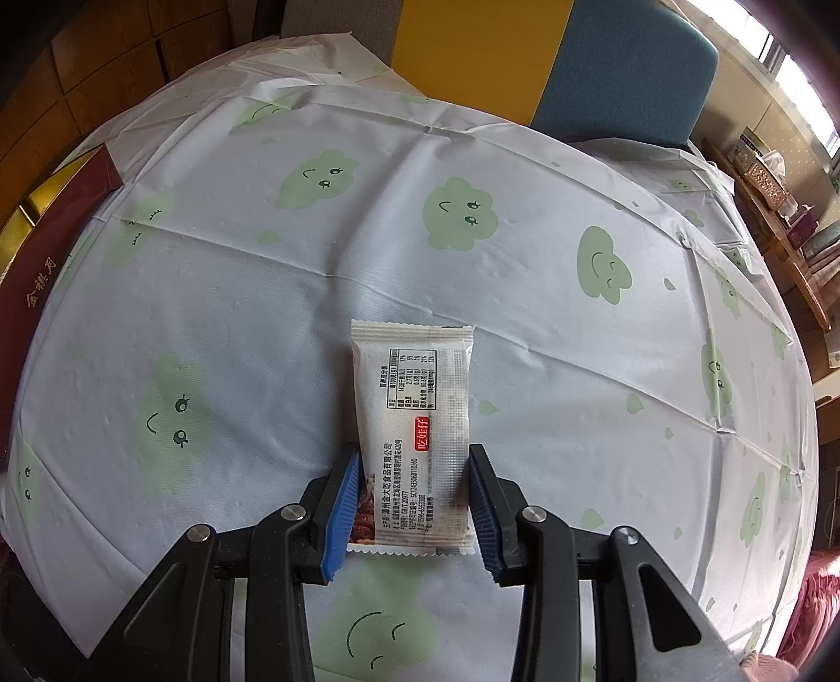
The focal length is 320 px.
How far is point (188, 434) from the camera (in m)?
0.111
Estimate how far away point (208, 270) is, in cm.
14.0
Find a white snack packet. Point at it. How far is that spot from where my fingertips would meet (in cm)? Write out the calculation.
Where the fingertips would meet: at (415, 454), depth ≈ 12.9 cm
White snack packet: at (415, 420), depth ≈ 11.4 cm
Forward = object depth − fingertip depth = 11.4 − 12.9 = -1.5 cm
Right of the fingertips ≈ 0.0 cm
Down from the fingertips ≈ -1.7 cm
Total distance = √(forward² + right² + down²) = √((-1.5)² + 0.0² + (-1.7)²) = 2.3 cm
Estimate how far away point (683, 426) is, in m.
0.139
